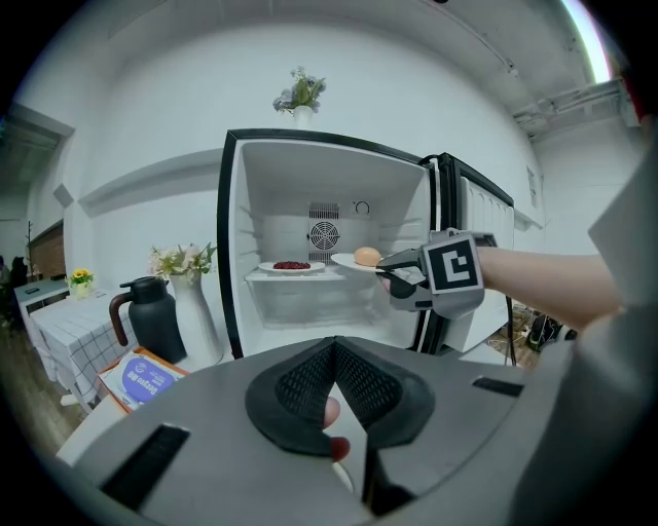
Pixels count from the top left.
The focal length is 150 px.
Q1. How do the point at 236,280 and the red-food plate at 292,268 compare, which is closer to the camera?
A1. Going with the point at 236,280.

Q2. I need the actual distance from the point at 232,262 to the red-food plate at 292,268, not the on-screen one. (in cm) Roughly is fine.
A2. About 12 centimeters.

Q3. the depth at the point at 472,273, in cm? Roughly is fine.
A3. I'd say 11 centimeters.

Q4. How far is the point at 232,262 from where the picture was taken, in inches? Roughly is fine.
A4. Around 9 inches.

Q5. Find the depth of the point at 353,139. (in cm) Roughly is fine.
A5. Approximately 24 centimeters.

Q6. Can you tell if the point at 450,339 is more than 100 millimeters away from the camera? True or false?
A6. True.

